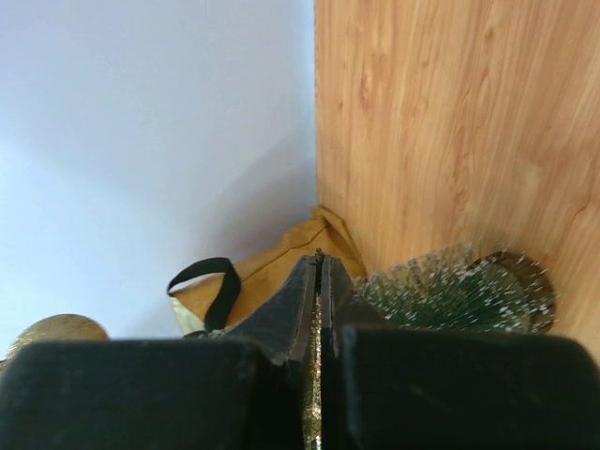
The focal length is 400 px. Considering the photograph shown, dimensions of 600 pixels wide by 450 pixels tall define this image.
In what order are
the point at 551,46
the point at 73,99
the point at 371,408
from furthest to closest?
1. the point at 73,99
2. the point at 551,46
3. the point at 371,408

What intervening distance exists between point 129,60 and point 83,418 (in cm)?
60.6

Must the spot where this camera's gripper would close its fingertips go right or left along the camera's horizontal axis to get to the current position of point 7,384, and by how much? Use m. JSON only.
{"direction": "left", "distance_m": 0.025}

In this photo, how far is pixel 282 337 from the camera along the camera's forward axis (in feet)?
0.262

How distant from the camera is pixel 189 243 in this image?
0.744 m

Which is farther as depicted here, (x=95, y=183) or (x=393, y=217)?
(x=95, y=183)

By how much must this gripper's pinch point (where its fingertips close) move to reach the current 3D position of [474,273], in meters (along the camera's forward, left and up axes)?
(0.141, -0.128, -0.018)

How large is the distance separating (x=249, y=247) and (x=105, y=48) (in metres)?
0.415

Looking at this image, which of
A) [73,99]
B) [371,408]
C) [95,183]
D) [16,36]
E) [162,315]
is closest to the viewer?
[371,408]

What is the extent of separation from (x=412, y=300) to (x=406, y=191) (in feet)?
0.769

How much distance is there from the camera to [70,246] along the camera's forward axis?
0.665 metres

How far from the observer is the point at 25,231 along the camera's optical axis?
2.053 feet

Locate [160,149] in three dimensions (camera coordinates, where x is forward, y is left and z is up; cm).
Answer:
(63.0, 21.4, 11.7)

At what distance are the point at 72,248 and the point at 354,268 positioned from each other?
459mm

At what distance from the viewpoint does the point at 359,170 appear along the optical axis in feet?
1.862

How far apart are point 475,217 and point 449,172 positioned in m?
0.052

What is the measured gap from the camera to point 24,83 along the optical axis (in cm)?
52.2

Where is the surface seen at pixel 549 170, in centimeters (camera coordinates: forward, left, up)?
(28.8, -18.6, 4.1)

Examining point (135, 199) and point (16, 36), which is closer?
point (16, 36)

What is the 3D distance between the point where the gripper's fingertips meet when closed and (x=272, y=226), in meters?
0.643

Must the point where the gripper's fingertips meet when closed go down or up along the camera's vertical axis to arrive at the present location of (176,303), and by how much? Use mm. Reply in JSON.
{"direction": "down", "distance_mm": 106}

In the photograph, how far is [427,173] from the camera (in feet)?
1.398

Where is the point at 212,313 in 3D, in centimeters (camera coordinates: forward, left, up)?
(55.5, 11.9, -12.1)

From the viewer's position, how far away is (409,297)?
26.5 centimetres

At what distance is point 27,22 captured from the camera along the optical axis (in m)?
0.490

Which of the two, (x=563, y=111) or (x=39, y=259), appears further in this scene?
(x=39, y=259)

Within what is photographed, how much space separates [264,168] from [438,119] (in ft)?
1.253
